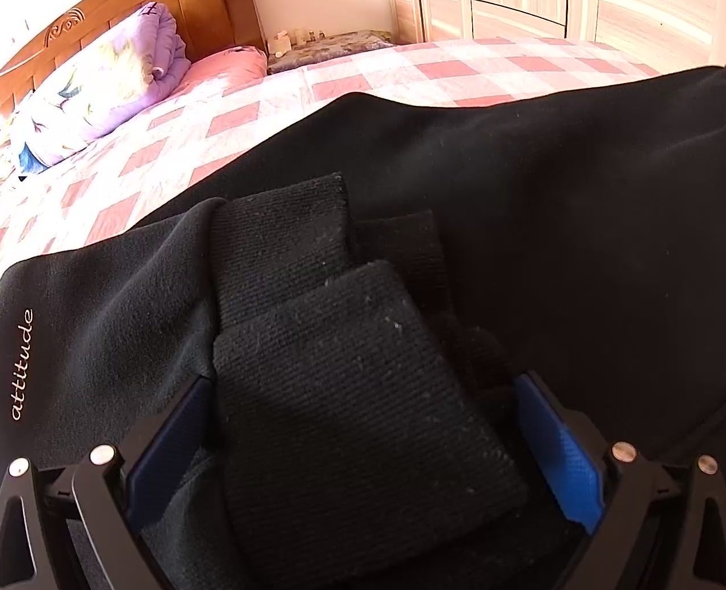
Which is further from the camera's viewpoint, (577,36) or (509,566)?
(577,36)

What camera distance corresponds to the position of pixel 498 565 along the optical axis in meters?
0.067

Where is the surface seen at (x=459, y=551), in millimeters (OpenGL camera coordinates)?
(24, -66, -71)

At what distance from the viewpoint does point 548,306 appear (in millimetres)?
131

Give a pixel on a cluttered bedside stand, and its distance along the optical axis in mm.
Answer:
(331, 44), 1210 mm

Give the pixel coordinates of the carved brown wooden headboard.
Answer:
[182,1]

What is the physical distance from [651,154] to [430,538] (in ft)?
0.842

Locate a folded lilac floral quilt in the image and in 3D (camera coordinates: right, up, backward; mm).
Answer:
(101, 81), at (-789, 630, -699)

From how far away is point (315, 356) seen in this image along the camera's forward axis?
96 millimetres

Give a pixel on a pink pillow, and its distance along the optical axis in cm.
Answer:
(228,70), 91.5 cm

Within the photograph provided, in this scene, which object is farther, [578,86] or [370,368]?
[578,86]

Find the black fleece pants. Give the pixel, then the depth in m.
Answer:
[567,225], 0.151 m

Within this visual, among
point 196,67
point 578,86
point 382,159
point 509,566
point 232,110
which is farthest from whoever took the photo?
point 196,67

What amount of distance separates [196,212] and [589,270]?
17.3 centimetres

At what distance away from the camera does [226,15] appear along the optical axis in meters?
1.052

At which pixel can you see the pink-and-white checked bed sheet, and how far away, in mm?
[446, 70], 309 mm

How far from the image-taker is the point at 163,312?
0.393 feet

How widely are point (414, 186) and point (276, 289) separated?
9.7 centimetres

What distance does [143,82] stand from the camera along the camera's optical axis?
0.748m

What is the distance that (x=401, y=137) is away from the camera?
195 millimetres

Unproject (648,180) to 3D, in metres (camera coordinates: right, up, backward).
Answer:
(0.176, 0.068, -0.157)

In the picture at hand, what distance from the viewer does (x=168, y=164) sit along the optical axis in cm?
28.4

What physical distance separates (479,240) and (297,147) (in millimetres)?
122
